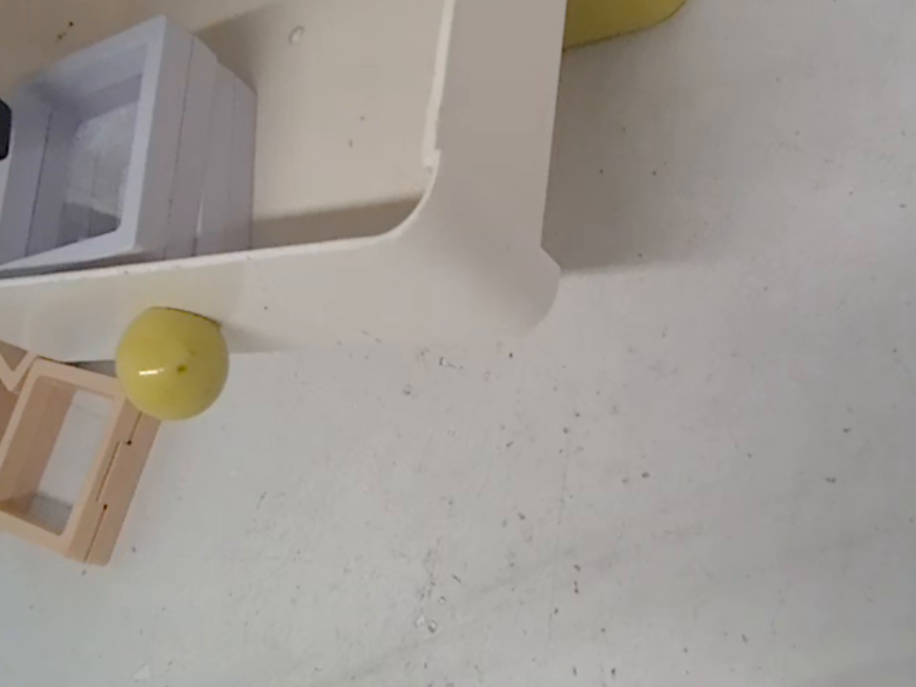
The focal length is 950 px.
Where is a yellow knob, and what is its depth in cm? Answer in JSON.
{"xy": [170, 347], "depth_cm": 24.9}
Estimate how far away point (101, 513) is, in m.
0.38
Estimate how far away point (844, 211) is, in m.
0.29
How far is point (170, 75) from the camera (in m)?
0.27
